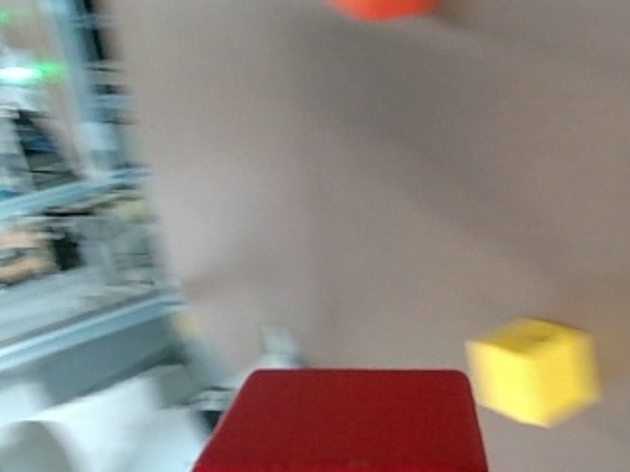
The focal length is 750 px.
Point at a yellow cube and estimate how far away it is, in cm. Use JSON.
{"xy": [536, 367], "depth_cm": 46.1}
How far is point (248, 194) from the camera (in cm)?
94.4
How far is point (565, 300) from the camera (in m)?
0.478
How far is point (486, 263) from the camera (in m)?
0.542
